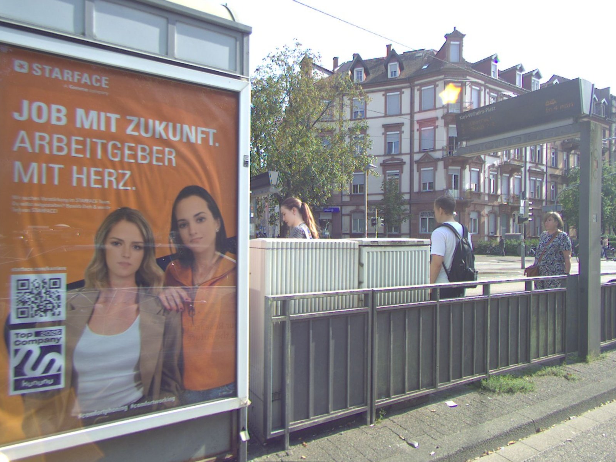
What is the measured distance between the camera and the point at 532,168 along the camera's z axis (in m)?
40.5

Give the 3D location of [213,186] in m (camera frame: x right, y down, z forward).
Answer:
(-0.54, -0.24, 2.14)

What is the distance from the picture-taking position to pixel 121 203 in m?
1.90

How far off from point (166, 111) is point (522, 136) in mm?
4815

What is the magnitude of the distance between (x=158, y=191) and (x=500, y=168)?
41.1 m

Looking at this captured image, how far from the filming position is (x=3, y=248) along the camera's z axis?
1622mm

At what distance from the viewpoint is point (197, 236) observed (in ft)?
6.85

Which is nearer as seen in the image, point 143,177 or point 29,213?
point 29,213

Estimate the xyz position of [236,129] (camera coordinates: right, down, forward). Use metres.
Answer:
(-0.42, -0.56, 2.19)

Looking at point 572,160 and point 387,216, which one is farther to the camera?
point 572,160

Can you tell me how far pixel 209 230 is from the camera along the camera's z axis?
7.02 feet

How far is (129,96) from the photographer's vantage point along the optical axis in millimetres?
1915

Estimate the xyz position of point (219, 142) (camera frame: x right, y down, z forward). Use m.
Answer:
(-0.51, -0.49, 2.17)

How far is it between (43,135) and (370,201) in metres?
36.5

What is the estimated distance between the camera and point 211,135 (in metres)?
2.15

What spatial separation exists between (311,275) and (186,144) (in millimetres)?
1192

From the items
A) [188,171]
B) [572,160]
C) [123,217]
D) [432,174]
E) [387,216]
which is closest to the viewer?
[123,217]

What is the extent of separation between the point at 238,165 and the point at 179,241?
0.54 meters

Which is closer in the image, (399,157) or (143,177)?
(143,177)

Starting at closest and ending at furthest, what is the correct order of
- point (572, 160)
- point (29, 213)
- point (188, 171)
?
point (29, 213)
point (188, 171)
point (572, 160)

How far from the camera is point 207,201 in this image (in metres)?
2.12

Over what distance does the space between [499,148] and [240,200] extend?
4.66 m

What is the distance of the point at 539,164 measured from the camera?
41.6m
